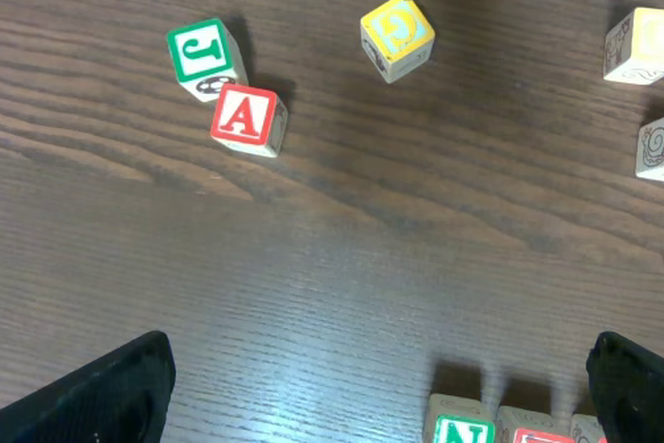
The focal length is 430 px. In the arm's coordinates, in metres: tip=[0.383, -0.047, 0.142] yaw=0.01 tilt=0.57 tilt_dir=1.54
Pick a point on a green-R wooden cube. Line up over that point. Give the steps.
Green-R wooden cube: pixel (203, 44)
Going straight down, the gripper lands at: (369, 294)
Gap right in the image ≈ -0.090 m
Gap up in the image ≈ 0.132 m
Image right, in the arm's axes = (cos(yaw), sin(yaw)) = (cos(0.01), sin(0.01)) = (1.000, 0.010)
Image up, in the arm's axes = (-sin(yaw), cos(yaw)) = (-0.010, 1.000)
Move = gap right · image right + gap up · image up = -0.090 · (1.000, 0.010) + 0.132 · (-0.010, 1.000) = (-0.091, 0.131) m
New position = tip + move = (0.383, -0.047) + (-0.091, 0.131) = (0.292, 0.084) m
Distance to move = √((-0.091)² + 0.131²) = 0.160 m
Already lined up (within 0.02 m)? 0.160 ≥ 0.02, so no
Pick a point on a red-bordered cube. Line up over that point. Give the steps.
Red-bordered cube: pixel (249, 120)
Going straight down, the gripper lands at: (369, 294)
Gap right in the image ≈ -0.064 m
Gap up in the image ≈ 0.091 m
Image right, in the arm's axes = (cos(yaw), sin(yaw)) = (cos(0.01), sin(0.01)) = (1.000, 0.010)
Image up, in the arm's axes = (-sin(yaw), cos(yaw)) = (-0.010, 1.000)
Move = gap right · image right + gap up · image up = -0.064 · (1.000, 0.010) + 0.091 · (-0.010, 1.000) = (-0.065, 0.090) m
New position = tip + move = (0.383, -0.047) + (-0.065, 0.090) = (0.318, 0.043) m
Distance to move = √((-0.065)² + 0.090²) = 0.111 m
Already lined up (within 0.02 m)? 0.111 ≥ 0.02, so no
